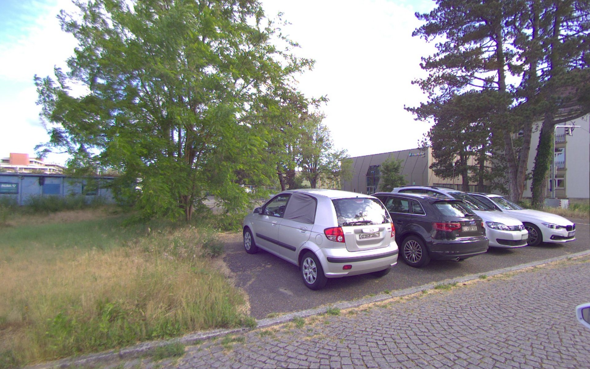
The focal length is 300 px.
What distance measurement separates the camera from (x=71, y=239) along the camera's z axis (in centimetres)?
713

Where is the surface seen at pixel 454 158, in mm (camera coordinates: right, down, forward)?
(24170, -4191, 46438)

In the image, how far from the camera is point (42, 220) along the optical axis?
9912 millimetres

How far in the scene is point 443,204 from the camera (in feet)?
19.3

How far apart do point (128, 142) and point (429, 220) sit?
7.10m

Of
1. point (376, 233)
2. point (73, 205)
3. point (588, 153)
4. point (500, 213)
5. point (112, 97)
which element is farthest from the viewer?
point (588, 153)

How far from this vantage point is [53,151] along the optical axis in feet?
36.3

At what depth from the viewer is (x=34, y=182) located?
13949 mm

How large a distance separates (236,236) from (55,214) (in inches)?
287

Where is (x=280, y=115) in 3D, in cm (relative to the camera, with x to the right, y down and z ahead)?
(-50, -198, 877)

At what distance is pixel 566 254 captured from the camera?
25.4 feet

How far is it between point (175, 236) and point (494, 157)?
179 feet

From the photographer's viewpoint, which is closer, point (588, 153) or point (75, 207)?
point (75, 207)

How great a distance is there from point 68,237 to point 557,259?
11.7 meters

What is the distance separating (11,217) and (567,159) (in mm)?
55329

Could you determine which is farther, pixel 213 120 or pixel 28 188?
pixel 28 188

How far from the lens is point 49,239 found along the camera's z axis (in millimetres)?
6981

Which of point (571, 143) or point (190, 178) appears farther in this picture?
point (571, 143)

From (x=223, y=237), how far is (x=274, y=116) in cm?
366

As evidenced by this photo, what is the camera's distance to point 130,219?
8.34m

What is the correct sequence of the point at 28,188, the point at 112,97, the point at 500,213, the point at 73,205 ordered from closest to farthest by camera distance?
the point at 500,213 < the point at 112,97 < the point at 73,205 < the point at 28,188

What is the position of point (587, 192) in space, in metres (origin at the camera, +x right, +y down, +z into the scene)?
(37.15, 0.74, 38.73)

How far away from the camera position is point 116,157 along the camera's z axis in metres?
6.52
